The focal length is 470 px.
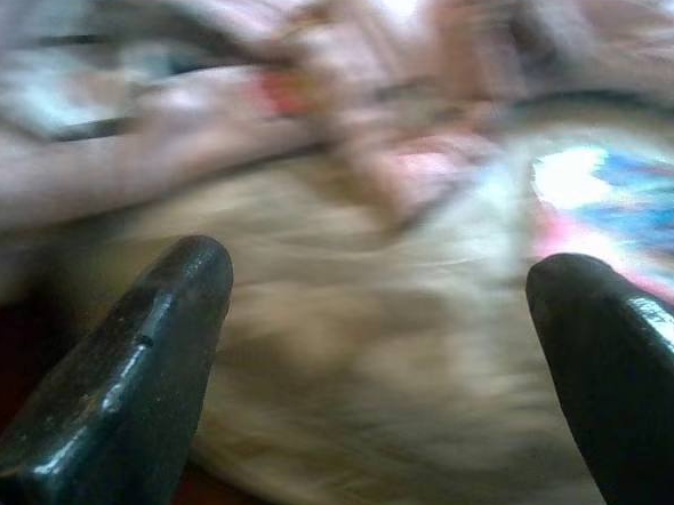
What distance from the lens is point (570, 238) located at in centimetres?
30.1

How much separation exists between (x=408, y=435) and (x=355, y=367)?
5.8cm

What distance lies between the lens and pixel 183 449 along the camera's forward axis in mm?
77

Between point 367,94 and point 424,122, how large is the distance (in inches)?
1.90

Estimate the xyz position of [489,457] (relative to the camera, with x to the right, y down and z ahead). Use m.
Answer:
(0.090, 0.121, 0.274)

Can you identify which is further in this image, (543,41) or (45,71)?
(543,41)

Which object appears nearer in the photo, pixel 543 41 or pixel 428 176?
pixel 428 176

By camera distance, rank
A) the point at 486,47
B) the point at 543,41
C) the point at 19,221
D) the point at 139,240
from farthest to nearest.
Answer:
the point at 543,41 → the point at 486,47 → the point at 139,240 → the point at 19,221

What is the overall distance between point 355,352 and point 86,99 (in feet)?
0.723

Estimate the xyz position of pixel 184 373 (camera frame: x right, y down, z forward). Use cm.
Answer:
(-2.4, 1.9, 7.5)

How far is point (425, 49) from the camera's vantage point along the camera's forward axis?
1.177 feet

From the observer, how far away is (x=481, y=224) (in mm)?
316

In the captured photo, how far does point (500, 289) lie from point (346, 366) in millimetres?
106

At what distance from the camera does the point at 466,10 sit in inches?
13.73

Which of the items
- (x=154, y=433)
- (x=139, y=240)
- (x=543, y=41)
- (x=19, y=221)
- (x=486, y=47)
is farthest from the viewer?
(x=543, y=41)

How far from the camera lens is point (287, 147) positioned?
0.329 m

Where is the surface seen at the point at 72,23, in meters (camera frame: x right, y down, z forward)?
(-0.175, -0.152, 0.309)

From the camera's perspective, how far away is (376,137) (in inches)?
12.85

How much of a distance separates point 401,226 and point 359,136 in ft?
0.239

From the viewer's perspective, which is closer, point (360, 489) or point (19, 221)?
point (19, 221)

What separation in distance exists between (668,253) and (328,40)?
0.277 meters

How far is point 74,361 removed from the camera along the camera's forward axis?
2.43 inches

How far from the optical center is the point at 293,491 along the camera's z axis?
0.400 meters
